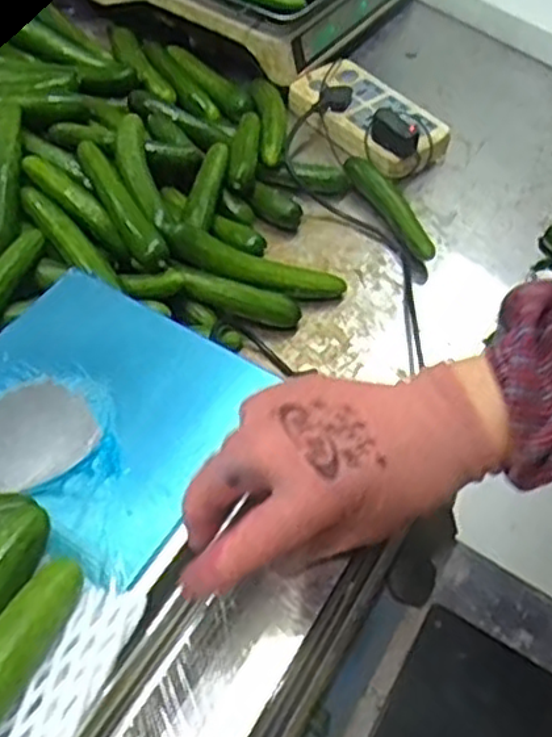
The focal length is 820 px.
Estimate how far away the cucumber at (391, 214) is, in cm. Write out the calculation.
Opposite edges: (348, 157), (434, 256)
Real size ≈ 13.4 cm
Size in pixels = sqrt((434 - 348)^2 + (256 - 157)^2) = 131 px
Distance = focal length * real size / size in pixels = 820 * 13.4 / 131 = 83.9 cm
